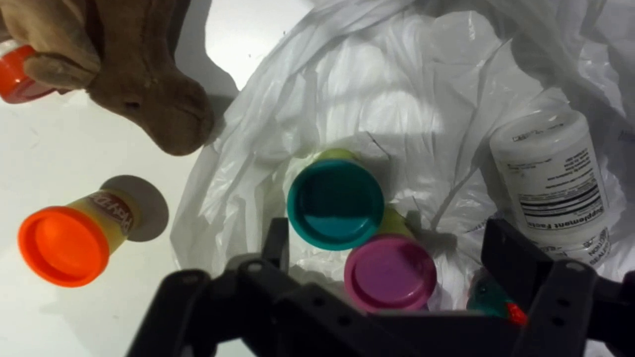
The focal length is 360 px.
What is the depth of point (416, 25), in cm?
20.3
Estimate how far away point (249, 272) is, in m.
0.112
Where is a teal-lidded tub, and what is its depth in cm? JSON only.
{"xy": [335, 205], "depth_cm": 19.0}
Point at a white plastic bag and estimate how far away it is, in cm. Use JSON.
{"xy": [387, 94], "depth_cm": 21.7}
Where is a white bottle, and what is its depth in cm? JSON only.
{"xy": [553, 184], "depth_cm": 18.5}
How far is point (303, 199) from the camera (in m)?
0.191
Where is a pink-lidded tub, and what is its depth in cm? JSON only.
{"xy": [390, 274], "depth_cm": 20.2}
